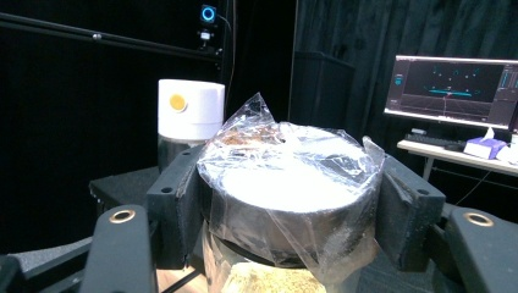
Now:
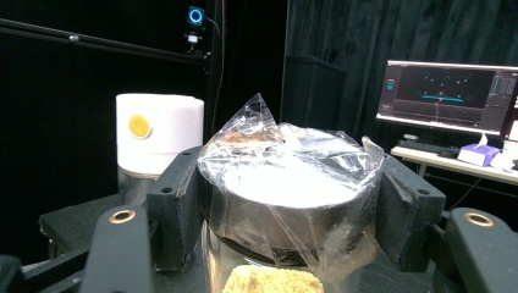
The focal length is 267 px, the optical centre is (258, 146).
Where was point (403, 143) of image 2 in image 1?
[410, 137]
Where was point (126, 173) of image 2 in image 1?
[165, 140]
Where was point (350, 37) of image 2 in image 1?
[359, 32]
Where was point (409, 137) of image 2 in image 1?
[417, 131]
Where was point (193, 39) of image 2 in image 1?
[206, 36]
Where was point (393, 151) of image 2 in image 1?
[401, 145]
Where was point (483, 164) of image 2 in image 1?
[488, 156]
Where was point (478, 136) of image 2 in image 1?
[484, 129]
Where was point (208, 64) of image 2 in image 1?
[219, 60]
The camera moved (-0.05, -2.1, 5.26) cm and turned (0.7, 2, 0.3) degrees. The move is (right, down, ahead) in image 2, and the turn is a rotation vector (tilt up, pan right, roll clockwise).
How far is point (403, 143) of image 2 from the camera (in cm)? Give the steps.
Match in image 1: (410, 137)
Lens distortion: small
Without the rotation = (410, 137) rotated by (-0.7, -2, -0.3) degrees = (398, 140)
Shift in x = 398 − 403 = -5 px, too small to triangulate
Depth by eye ≈ 144.1 cm
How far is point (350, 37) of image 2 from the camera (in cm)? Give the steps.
Match in image 1: (359, 32)
Lens distortion: small
Without the rotation = (359, 32) rotated by (-0.7, -2, -0.3) degrees = (347, 37)
Shift in x = 347 − 350 = -3 px, too small to triangulate
Depth by eye ≈ 193.2 cm
